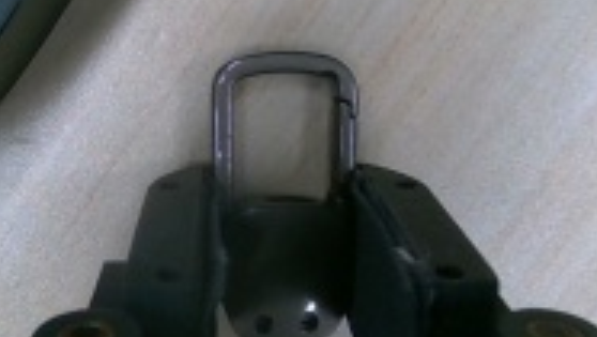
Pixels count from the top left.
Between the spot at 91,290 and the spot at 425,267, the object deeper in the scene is the spot at 91,290.
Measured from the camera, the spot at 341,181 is 104 mm away.
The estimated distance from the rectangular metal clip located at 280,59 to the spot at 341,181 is 20 mm.
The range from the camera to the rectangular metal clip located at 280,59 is 102 mm.
